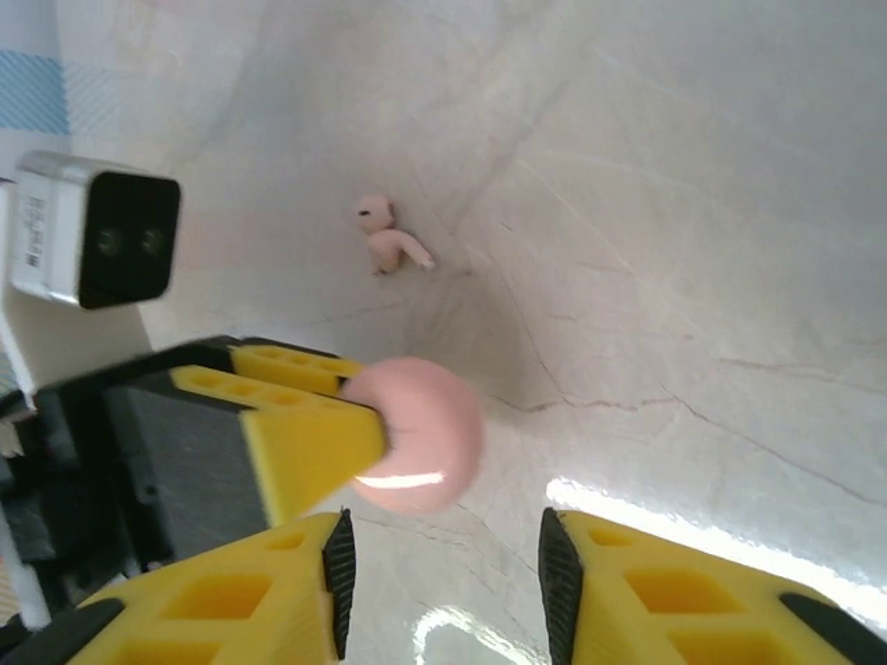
Q1. How much distance separates the camera from the pink disc?
A1. 15.6 cm

Q2. What's the horizontal offset of the pink disc from the tool tip in this view?
A2. left by 0.4 cm

